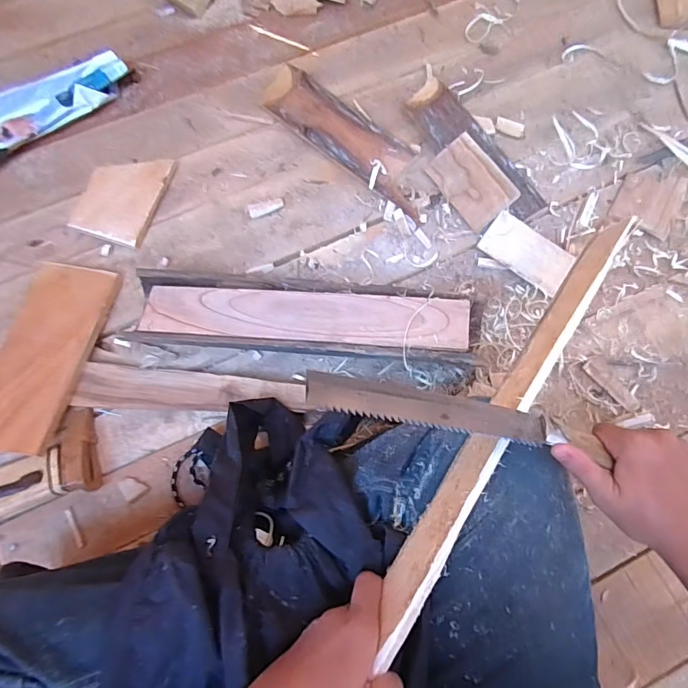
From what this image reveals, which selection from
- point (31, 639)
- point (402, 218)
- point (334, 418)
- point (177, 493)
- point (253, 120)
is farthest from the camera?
point (253, 120)

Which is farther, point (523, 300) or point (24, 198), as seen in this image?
point (24, 198)

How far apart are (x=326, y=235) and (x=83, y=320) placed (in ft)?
1.053

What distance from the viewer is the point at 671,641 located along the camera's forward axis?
0.474 meters

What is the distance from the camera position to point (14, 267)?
0.673m

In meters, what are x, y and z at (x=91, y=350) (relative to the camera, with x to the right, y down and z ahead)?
(-0.307, 0.009, 0.611)

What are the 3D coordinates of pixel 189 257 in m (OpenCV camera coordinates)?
(-0.204, -0.114, 0.661)

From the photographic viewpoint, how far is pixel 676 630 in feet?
1.557

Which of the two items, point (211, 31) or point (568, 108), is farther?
point (211, 31)

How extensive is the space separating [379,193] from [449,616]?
52.1 cm

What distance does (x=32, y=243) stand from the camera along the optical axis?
2.162ft

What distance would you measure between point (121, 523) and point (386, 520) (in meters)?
0.350

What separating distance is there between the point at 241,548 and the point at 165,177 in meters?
0.523

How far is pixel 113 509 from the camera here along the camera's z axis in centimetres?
56.9

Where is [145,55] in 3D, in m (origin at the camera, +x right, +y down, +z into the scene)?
(-0.298, -0.439, 0.769)

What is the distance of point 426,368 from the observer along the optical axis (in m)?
0.588

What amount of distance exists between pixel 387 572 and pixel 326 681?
8.9 cm

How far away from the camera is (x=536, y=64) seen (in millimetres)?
738

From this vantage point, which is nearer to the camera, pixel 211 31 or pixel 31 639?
pixel 31 639

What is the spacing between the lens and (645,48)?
2.375 ft

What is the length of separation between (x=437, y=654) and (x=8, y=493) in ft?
1.649

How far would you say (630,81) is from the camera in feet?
2.321

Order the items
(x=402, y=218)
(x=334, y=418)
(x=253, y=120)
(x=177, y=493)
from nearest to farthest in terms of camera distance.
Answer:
(x=334, y=418), (x=177, y=493), (x=402, y=218), (x=253, y=120)
